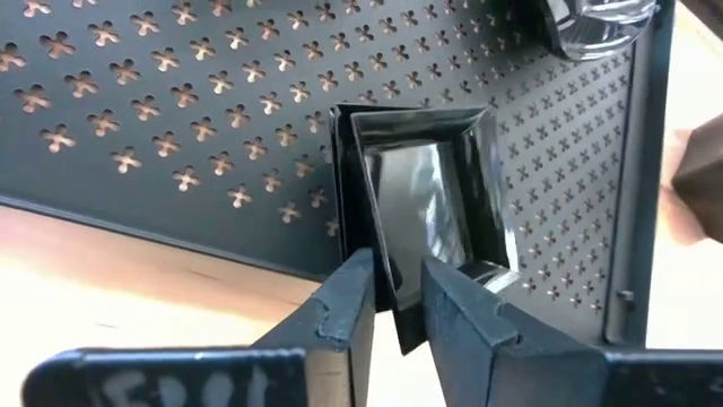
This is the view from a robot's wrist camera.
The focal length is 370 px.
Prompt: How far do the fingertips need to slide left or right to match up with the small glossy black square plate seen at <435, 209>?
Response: Measured sideways from the fingers, the position of the small glossy black square plate seen at <435, 209> is 1.4 cm right.

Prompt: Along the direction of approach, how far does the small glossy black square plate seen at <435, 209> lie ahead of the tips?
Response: Only counting the approach direction, the small glossy black square plate seen at <435, 209> is forward of the fingertip plane by 2.2 cm.

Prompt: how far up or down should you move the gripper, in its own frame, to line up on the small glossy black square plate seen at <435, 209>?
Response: The vertical component of the small glossy black square plate seen at <435, 209>'s offset from the gripper axis, in the wrist image, is 1.1 cm up.

